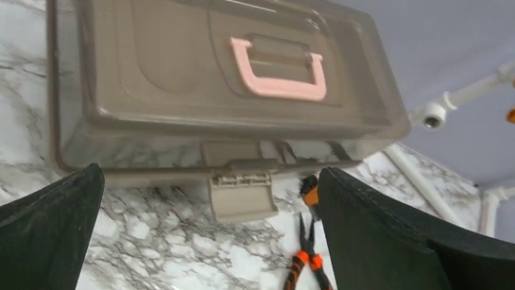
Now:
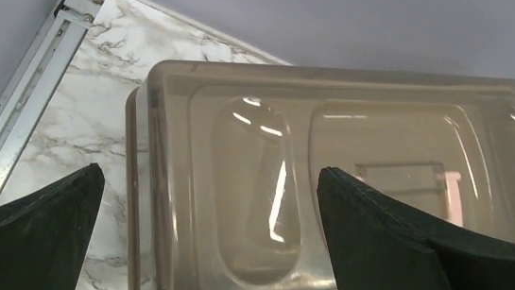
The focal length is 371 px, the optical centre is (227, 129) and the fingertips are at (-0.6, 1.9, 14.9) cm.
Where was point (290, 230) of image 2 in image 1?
[194, 64]
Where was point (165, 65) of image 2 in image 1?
out of view
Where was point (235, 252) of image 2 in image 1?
[151, 69]
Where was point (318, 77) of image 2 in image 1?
out of view
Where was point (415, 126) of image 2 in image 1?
[286, 18]
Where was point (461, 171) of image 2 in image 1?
[322, 54]
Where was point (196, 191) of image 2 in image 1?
[118, 24]
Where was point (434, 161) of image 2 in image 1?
[302, 42]
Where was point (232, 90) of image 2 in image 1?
out of view
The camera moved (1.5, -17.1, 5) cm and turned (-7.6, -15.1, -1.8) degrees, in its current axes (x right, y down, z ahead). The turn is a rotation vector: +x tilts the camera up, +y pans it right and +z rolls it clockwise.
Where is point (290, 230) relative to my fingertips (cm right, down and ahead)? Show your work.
Match in image 1: (194, 64)
Lens distortion: small
Without the rotation = (194, 64) rotated by (7.6, 15.1, 1.8) degrees = (296, 11)
Parallax in y = 11 - 230 = -219 px
Pixels from centre = 11 - 129 = -118 px
Depth = (focal length * move down - pixels from centre * move ahead) / parallax = (371 * (-17.1) - (-118) * 5) / (-219) = (-6344.1 - (-590)) / (-219) = -5754.1 / (-219) = 26.3 cm
Right of the camera = (x - centre x) * depth / focal length = (290 - 227) * 26.3 / 371 = 4.5 cm
Down from the camera = (y - centre y) * depth / focal length = (230 - 129) * 26.3 / 371 = 7.2 cm
From the fingertips = (right, down, depth) - fingertips = (4.5, 7.2, 26.3) - (-0.6, 1.9, 14.9) = (5.1, 5.3, 11.4) cm
Would the fingertips close on that exact spot? no
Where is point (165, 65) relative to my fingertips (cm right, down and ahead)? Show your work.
Match in image 1: out of view, so can't triangulate
Estimated depth ~ 26.8 cm
Right of the camera = (x - centre x) * depth / focal length = (165 - 227) * 26.8 / 371 = -4.5 cm
Down from the camera = (y - centre y) * depth / focal length = (65 - 129) * 26.8 / 371 = -4.6 cm
From the fingertips = (right, down, depth) - fingertips = (-4.5, -4.6, 26.8) - (-0.6, 1.9, 14.9) = (-3.9, -6.5, 11.9) cm
Would the fingertips close on that exact spot? no
